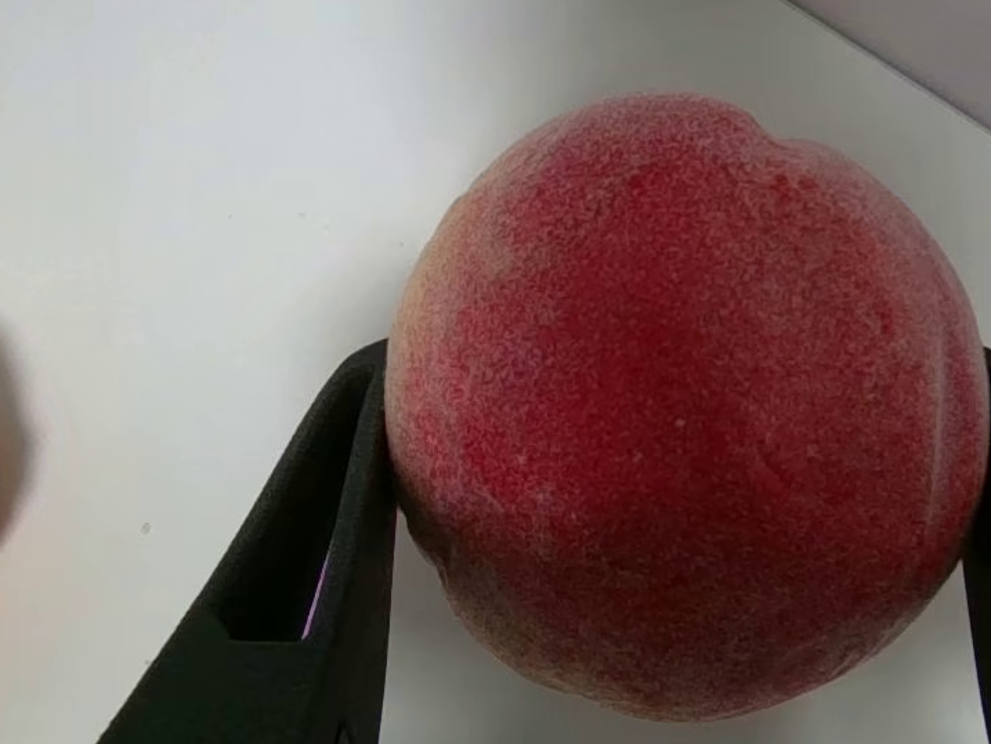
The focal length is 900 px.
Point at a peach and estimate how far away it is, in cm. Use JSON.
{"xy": [687, 368], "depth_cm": 9.1}
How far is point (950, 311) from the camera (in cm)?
10.2
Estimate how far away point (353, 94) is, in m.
0.18
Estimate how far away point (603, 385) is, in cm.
9.2
